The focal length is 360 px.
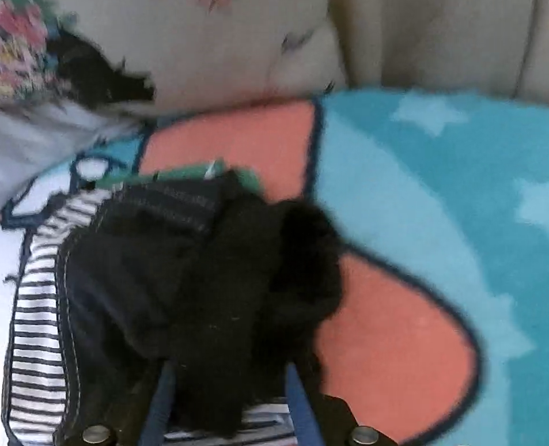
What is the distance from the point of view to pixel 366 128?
24.5 cm

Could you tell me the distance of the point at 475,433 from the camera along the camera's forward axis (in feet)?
0.43

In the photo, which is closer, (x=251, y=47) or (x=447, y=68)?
(x=251, y=47)

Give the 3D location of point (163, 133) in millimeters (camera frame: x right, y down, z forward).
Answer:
(-87, -75, 273)

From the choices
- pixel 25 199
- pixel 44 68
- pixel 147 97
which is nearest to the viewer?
pixel 44 68

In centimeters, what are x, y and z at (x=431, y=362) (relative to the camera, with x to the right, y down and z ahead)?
(8.1, 6.6, 15.5)

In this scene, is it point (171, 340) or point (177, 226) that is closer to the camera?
point (171, 340)

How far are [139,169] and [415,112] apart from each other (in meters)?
0.21

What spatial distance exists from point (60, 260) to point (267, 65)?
0.594 feet

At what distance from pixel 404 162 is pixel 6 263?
0.32 metres

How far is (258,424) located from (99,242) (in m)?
0.10

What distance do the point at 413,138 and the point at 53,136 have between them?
288 mm

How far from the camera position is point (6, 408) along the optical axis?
0.11m

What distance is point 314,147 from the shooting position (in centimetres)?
24.0

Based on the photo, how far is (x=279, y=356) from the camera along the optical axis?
137 millimetres

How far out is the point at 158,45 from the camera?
0.602 ft

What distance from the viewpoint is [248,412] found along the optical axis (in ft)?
0.43

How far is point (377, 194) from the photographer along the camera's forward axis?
0.21 metres

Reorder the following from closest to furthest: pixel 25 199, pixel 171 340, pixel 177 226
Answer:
1. pixel 171 340
2. pixel 177 226
3. pixel 25 199

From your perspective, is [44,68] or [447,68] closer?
[44,68]

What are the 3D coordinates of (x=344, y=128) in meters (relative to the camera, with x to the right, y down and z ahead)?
(0.051, -0.068, 0.247)

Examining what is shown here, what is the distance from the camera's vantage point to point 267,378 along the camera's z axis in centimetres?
13.4

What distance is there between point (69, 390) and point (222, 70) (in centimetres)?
20.9
